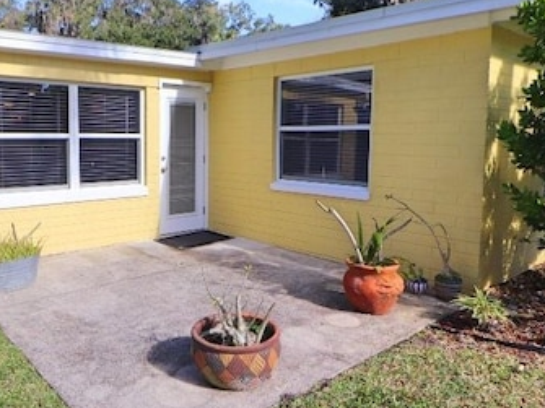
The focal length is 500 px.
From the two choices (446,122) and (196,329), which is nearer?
(196,329)

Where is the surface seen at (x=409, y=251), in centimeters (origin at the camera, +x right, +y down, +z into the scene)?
(146, 51, 577)

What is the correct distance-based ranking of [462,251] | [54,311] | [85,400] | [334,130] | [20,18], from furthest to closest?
1. [20,18]
2. [334,130]
3. [462,251]
4. [54,311]
5. [85,400]

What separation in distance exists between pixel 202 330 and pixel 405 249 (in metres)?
3.11

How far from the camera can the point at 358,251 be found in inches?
181

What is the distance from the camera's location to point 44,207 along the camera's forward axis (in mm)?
5999

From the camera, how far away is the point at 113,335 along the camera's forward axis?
12.9 feet

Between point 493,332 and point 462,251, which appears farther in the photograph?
point 462,251

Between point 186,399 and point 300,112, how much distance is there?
4425mm

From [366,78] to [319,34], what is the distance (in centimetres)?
75

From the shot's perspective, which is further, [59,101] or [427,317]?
[59,101]

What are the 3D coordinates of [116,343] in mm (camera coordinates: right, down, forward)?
(-1211, 1080, 3779)

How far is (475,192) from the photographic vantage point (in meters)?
5.22

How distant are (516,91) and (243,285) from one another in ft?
11.4

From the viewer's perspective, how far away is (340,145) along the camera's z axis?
6.38 meters

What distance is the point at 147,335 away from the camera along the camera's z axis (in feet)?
13.0

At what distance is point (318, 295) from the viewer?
5178mm

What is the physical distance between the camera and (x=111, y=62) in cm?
632

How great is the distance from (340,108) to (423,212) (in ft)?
5.33

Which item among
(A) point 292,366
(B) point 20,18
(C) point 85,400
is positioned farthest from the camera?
(B) point 20,18

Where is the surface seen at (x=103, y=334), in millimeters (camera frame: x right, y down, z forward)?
(-1375, 1054, 3949)

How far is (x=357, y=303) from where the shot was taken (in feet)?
15.4

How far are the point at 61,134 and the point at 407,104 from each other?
4.14 meters
